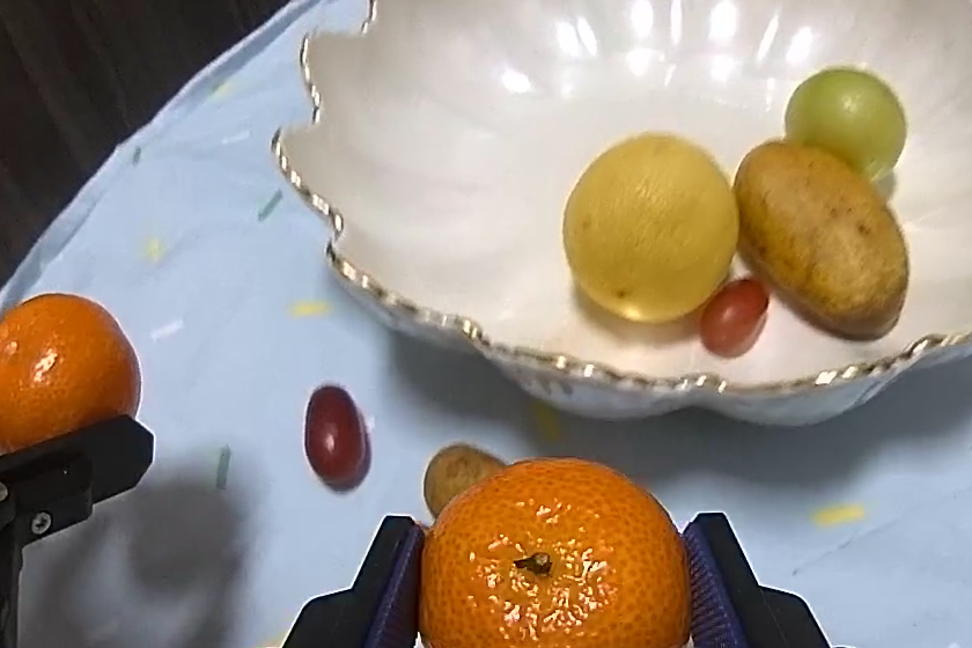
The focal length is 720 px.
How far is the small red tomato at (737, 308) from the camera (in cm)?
23.4
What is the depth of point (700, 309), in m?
0.232
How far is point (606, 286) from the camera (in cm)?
21.2
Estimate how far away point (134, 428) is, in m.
0.142
